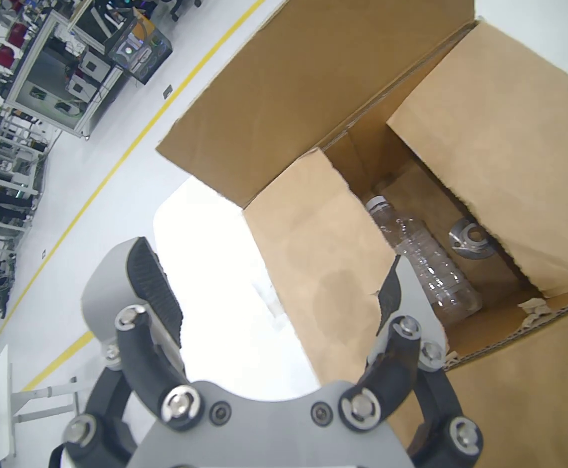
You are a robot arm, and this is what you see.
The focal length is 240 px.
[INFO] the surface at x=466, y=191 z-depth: 20.6cm.
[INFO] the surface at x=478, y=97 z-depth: 19.8cm.
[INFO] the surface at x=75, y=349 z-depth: 191.8cm.
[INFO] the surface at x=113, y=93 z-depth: 281.6cm.
